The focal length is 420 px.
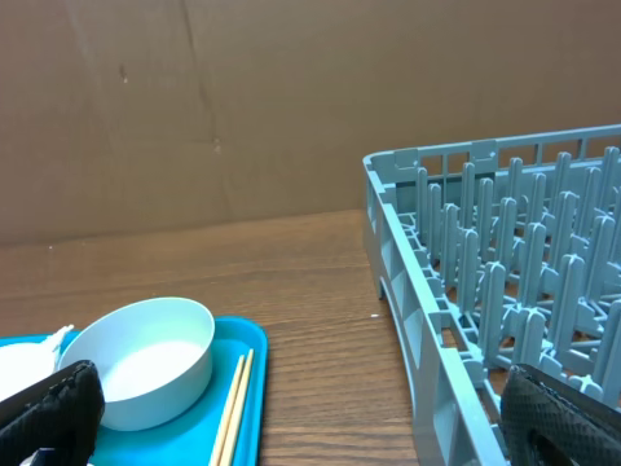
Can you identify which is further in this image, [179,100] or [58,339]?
[179,100]

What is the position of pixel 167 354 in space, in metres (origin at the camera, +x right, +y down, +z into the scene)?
(-0.125, 0.106, 0.364)

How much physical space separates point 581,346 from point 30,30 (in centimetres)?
68.0

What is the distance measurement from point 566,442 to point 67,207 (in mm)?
700

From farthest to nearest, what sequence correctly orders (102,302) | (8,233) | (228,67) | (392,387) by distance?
(8,233), (228,67), (102,302), (392,387)

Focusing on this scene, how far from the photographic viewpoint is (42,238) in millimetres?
657

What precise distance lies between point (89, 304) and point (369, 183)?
0.348m

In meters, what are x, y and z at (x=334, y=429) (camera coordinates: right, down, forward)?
(0.017, 0.137, 0.293)

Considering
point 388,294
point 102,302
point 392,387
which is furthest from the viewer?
point 102,302

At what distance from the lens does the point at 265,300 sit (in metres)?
0.446

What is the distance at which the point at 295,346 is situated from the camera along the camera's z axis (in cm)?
37.6

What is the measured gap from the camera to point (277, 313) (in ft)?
1.383

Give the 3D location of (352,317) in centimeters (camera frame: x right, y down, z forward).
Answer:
(4.0, 8.1, 40.3)

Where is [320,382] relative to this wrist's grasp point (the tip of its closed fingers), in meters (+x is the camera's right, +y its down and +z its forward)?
(0.010, 0.084, 0.239)

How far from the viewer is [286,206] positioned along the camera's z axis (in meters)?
0.633

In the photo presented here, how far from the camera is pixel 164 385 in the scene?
0.285 metres

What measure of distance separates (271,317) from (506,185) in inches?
11.71

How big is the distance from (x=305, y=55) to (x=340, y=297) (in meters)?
0.316

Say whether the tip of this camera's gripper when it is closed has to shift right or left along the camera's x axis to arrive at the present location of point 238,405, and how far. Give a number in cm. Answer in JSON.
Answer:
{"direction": "left", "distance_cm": 5.0}

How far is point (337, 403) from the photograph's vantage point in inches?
12.35

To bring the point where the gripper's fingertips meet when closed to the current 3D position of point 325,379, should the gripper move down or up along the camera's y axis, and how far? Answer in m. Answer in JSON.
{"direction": "down", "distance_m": 0.083}

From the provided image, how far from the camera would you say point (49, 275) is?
0.561 meters

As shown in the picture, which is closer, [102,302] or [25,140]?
[102,302]

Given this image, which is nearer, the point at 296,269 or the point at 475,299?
the point at 475,299

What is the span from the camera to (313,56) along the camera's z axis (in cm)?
54.1

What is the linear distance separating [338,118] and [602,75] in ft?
1.146

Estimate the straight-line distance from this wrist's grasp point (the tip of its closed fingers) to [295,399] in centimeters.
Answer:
24.4
